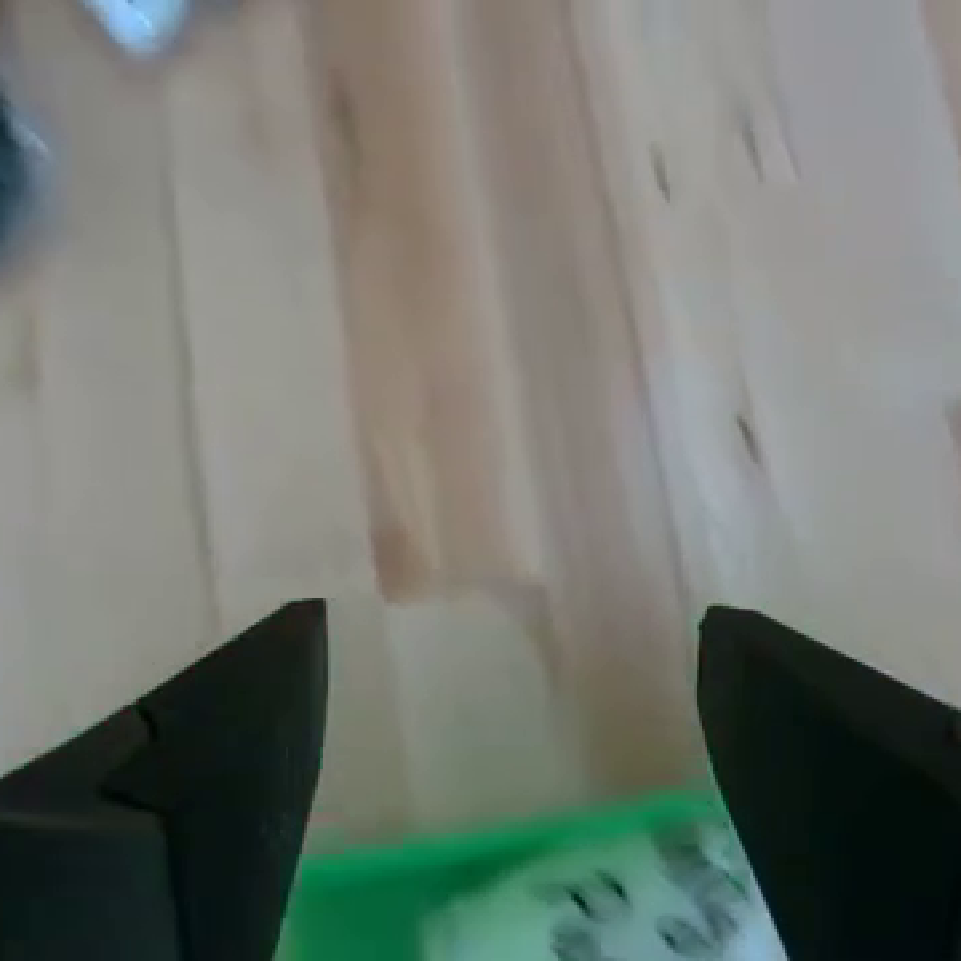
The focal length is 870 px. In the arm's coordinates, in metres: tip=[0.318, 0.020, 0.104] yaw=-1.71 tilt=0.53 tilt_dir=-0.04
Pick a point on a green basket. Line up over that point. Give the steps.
Green basket: at (361, 906)
Going straight down, the gripper lands at: (495, 633)
Gap right in the picture ≈ -0.033 m
Gap up in the picture ≈ -0.066 m
Picture right, in the arm's axes = (cos(yaw), sin(yaw)) = (cos(-1.71), sin(-1.71)) = (-0.139, -0.990)
Picture up, in the arm's axes = (-sin(yaw), cos(yaw)) = (0.990, -0.139)
Move = gap right × picture right + gap up × picture up = -0.033 × (-0.139, -0.990) + (-0.066) × (0.990, -0.139) = (-0.061, 0.042) m
New position = tip + move = (0.318, 0.020) + (-0.061, 0.042) = (0.257, 0.062) m
Length of the move = √((-0.061)² + 0.042²) = 0.074 m
Lined up before the move (within 0.02 m)? 0.074 ≥ 0.02, so no
